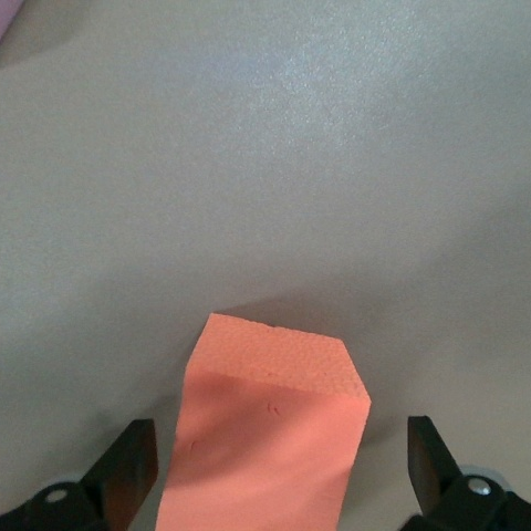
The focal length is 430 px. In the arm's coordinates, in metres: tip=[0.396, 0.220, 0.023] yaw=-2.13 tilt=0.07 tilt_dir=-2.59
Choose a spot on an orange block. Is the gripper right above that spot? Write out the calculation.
Orange block: pixel (276, 406)
Spot straight below the gripper: (282, 423)
Offset right in the picture ≈ -0.002 m
Offset up in the picture ≈ 0.021 m
Picture right, in the arm's axes = (cos(yaw), sin(yaw)) = (cos(-2.13), sin(-2.13)) = (-0.531, -0.848)
Picture up, in the arm's axes = (-sin(yaw), cos(yaw)) = (0.848, -0.531)
Move = offset right × picture right + offset up × picture up = -0.002 × (-0.531, -0.848) + 0.021 × (0.848, -0.531) = (0.019, -0.009) m
New position = tip + move = (0.396, 0.220) + (0.019, -0.009) = (0.415, 0.211) m
Length of the move = √(0.019² + (-0.009)²) = 0.021 m
Lined up (within 0.02 m)? 0.021 ≥ 0.02, so no
